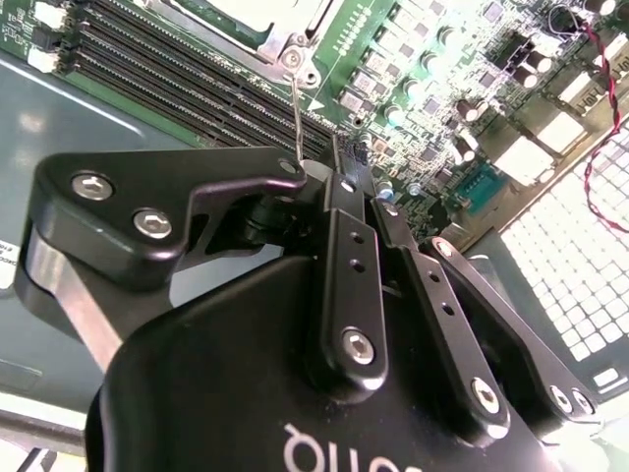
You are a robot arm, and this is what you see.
Operator: Let me know the depth of the thin socket lever at pixel (299,127). Measure in mm.
Robot: 195 mm
Operator: Need the farther of the point at (387,179) and the point at (147,77) from the camera.
Robot: the point at (387,179)
Operator: What's farther from the viewpoint: the point at (294,311) or the point at (223,16)?
Robot: the point at (223,16)
Operator: Range to the point at (37,247), in mm?
Robot: 73 mm
Operator: From this vantage point, how far off is the point at (485,421), in mm?
Robot: 68 mm
Operator: How much distance separates the camera from the point at (104,79), in mm?
Robot: 187 mm
